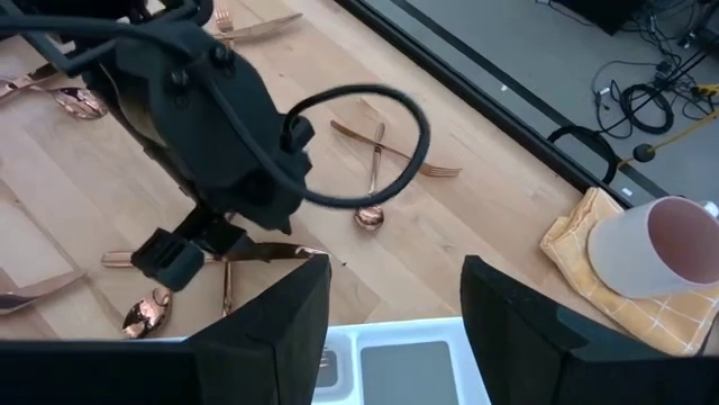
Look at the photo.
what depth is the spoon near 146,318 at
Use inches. 13.7 inches
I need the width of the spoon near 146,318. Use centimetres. 3.4 centimetres
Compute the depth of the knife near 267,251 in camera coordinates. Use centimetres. 39.4 centimetres
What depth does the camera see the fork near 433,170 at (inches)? 18.3 inches
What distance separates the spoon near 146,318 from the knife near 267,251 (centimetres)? 12.9 centimetres
